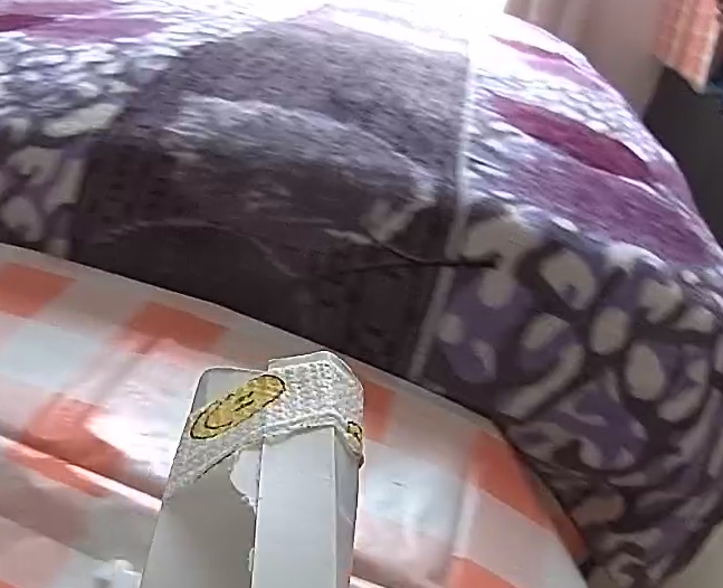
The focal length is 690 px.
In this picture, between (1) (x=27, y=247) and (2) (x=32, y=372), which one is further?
(1) (x=27, y=247)

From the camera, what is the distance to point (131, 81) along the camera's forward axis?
1.731 feet

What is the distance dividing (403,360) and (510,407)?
0.257 ft

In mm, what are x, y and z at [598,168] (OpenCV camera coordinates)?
(228, -129, 631)

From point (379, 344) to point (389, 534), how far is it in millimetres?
165

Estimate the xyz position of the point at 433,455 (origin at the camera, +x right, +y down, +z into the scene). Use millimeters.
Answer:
(42, 90, 383)

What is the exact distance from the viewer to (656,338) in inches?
17.71

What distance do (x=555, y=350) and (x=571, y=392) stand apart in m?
0.03

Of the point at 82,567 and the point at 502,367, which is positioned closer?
the point at 82,567

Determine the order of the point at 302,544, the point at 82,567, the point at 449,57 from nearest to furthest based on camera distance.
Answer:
the point at 302,544, the point at 82,567, the point at 449,57

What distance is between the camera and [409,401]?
1.390ft

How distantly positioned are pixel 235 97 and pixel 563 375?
12.79 inches

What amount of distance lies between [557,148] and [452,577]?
0.46 m

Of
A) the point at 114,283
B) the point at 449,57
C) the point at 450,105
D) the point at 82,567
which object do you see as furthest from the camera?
the point at 449,57

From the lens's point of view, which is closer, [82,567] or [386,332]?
[82,567]

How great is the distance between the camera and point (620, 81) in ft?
7.33

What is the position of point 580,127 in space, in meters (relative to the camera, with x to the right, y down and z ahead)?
(0.253, -0.198, 0.751)

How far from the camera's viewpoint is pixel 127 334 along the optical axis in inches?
15.65

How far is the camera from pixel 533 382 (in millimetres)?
451

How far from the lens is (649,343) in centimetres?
44.9

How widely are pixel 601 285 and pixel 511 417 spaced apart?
0.11 meters

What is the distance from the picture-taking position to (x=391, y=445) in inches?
14.94

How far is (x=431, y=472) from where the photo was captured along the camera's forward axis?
0.37m
